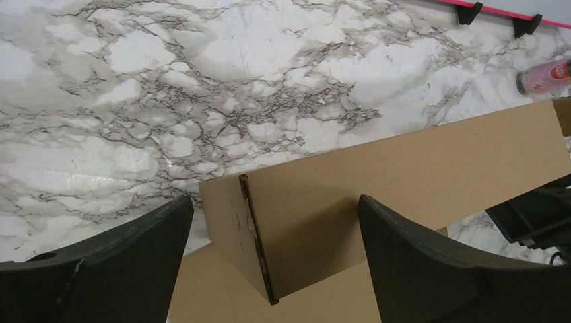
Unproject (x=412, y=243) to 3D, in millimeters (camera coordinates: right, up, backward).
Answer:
(37, -24, -87)

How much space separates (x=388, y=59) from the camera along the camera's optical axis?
0.400 m

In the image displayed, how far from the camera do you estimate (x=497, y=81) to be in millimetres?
492

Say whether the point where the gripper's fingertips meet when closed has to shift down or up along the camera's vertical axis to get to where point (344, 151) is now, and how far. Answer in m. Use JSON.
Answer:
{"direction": "up", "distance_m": 0.026}

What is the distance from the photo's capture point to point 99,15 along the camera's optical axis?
0.881 feet

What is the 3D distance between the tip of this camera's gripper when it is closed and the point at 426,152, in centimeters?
9.4

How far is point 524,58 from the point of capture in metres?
0.525

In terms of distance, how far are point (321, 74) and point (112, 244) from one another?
0.318 metres

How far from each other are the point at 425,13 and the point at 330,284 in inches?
16.19

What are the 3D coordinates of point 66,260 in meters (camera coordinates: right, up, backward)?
(-0.052, -0.023, -0.068)

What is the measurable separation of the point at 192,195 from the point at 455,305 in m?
0.263

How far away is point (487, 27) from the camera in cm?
48.9

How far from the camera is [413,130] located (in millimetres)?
411

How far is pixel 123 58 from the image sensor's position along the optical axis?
27.4cm

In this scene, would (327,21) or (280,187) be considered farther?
(327,21)

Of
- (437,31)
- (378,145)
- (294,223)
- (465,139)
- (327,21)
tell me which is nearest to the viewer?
(294,223)

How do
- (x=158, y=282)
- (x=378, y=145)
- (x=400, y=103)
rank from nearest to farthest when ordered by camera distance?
(x=158, y=282)
(x=378, y=145)
(x=400, y=103)

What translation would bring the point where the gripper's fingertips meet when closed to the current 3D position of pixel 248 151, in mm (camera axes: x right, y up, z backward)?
(-36, 34, -167)

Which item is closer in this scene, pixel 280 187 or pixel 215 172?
pixel 280 187

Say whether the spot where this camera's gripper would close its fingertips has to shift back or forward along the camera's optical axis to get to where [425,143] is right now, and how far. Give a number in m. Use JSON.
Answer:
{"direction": "forward", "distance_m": 0.021}

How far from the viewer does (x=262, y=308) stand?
31.1 centimetres

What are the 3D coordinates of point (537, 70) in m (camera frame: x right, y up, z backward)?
(0.418, 0.158, -0.484)

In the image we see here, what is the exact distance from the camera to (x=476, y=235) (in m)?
0.449

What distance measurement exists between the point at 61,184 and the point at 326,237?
0.795 feet

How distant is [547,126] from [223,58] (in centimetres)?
29.6

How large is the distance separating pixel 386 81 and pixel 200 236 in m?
0.309

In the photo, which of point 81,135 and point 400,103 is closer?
point 81,135
